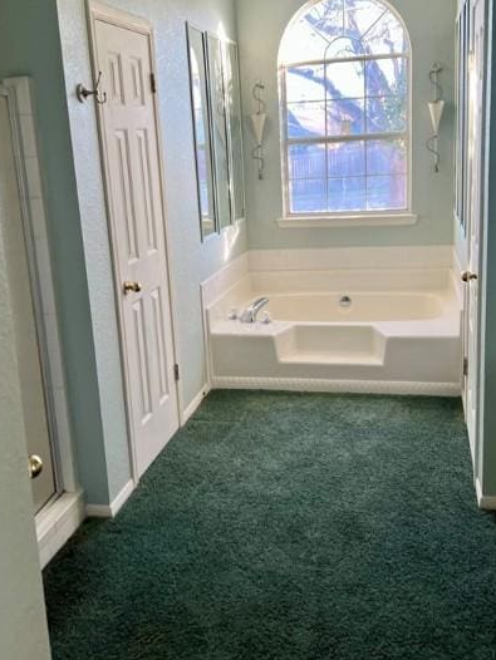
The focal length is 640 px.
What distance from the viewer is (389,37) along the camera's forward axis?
15.0 feet

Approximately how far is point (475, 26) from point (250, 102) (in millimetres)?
2338

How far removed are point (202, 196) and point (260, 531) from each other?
208 centimetres

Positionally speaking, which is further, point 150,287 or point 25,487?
point 150,287

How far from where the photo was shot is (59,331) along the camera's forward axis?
100 inches

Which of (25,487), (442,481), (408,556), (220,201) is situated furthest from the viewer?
(220,201)

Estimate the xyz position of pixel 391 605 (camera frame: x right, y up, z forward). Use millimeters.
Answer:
(459, -878, 2130)

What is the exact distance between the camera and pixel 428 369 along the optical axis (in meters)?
3.76

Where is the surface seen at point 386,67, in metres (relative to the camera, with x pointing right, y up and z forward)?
(1.03, 1.95, 4.63)

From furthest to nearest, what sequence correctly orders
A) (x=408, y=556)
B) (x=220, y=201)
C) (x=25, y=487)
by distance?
1. (x=220, y=201)
2. (x=408, y=556)
3. (x=25, y=487)

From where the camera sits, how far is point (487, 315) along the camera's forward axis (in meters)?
2.45

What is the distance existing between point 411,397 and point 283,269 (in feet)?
5.55

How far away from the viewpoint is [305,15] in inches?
184

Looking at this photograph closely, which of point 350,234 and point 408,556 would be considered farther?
point 350,234

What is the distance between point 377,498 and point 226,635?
96cm

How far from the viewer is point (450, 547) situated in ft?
7.88

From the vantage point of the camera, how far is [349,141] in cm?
487

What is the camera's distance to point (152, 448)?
313cm

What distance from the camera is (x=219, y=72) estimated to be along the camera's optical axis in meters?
4.21

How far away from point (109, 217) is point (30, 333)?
1.85 ft

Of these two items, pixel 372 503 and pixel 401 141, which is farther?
pixel 401 141

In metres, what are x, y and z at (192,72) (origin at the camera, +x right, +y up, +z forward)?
(-0.32, 1.50, 3.63)

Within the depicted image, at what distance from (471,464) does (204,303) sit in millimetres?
1755
